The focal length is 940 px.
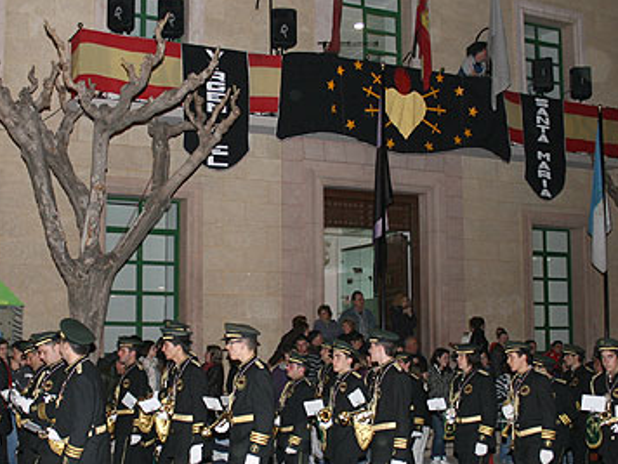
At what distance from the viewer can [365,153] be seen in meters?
19.0

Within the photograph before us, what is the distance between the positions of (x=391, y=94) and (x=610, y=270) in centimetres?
739

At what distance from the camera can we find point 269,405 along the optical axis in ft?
26.8

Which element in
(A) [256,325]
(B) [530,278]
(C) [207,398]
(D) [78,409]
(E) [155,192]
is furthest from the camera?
(B) [530,278]

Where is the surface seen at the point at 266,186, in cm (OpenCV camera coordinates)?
(-82, -86, 1791)

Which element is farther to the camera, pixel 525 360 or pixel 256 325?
pixel 256 325

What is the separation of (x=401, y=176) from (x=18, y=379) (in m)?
10.7

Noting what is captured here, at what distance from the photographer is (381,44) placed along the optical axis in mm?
20248

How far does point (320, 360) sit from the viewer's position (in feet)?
42.0

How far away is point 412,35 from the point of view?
20301 millimetres

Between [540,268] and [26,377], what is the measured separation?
46.2 ft

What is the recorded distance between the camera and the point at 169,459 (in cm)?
977

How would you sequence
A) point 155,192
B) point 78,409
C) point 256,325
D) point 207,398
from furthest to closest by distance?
1. point 256,325
2. point 155,192
3. point 207,398
4. point 78,409

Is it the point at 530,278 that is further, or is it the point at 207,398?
the point at 530,278

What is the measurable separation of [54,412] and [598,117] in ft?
54.5

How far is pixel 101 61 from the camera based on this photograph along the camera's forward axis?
15.9 m

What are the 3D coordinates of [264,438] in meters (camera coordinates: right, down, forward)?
(-0.38, 1.77, 7.97)

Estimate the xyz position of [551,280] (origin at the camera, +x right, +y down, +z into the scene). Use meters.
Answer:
(5.56, 1.12, 21.79)

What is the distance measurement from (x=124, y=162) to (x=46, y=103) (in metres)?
2.51

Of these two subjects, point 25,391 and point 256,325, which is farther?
point 256,325

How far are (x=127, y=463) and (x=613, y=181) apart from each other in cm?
1536

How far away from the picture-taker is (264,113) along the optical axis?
17320mm

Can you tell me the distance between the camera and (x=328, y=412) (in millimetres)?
9534
